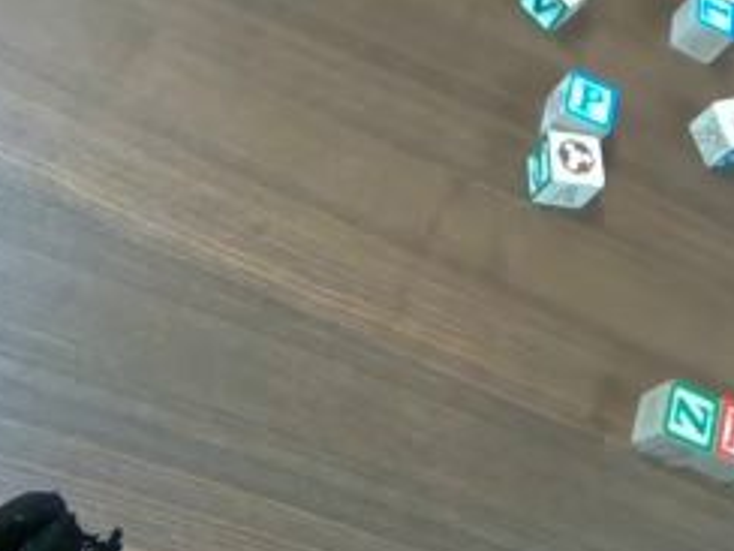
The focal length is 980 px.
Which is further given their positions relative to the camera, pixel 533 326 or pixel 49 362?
pixel 533 326

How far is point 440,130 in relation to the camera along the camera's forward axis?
1.693 ft

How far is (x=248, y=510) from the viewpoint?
1.382 ft

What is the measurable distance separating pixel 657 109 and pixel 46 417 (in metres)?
0.365

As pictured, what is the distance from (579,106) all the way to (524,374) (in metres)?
0.148

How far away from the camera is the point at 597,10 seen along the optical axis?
58.1cm

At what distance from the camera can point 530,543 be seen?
44.6 centimetres

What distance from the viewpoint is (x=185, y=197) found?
464mm

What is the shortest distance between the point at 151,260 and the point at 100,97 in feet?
0.271

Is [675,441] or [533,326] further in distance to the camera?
[533,326]

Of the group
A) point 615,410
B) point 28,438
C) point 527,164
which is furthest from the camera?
point 527,164

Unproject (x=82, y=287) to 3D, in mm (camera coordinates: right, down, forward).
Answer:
(-115, 4, 438)

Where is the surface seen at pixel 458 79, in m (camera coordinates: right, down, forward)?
(0.051, -0.107, 0.531)

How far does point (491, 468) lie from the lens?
0.455m

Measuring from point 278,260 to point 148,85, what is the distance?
10.4cm

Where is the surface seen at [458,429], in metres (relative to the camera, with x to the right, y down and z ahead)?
(0.044, 0.070, 0.457)

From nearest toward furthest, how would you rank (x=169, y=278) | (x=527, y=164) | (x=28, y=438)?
1. (x=28, y=438)
2. (x=169, y=278)
3. (x=527, y=164)

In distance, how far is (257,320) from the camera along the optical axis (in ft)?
1.480

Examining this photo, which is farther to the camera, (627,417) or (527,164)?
(527,164)

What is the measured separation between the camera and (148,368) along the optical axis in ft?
1.416

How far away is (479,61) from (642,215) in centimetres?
12.6

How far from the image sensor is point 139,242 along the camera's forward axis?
17.75 inches

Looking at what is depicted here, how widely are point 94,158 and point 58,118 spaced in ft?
0.079
